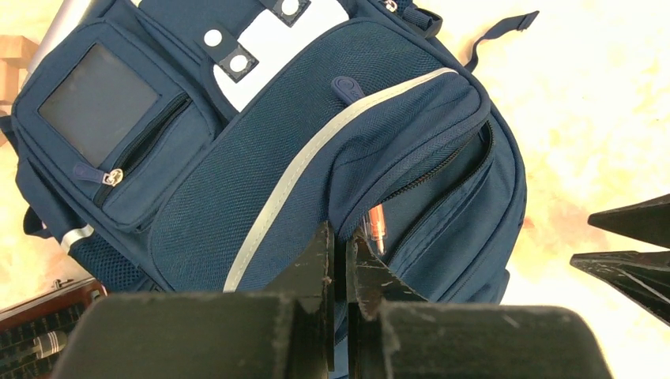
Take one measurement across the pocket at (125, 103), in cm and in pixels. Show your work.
True size ≈ 14.2 cm
Opposite edges: (60, 184), (161, 59)
Size in the image = √((161 − 60)² + (184 − 59)²) = 161 px
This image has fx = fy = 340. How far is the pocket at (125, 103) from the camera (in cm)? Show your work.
Depth = focal length × true size / size in the image = 340 × 14.2 / 161 = 30.0 cm
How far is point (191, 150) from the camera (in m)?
0.274
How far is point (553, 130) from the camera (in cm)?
37.6
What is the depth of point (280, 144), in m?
0.221
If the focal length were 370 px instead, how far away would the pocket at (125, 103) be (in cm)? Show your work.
Depth = focal length × true size / size in the image = 370 × 14.2 / 161 = 32.6 cm
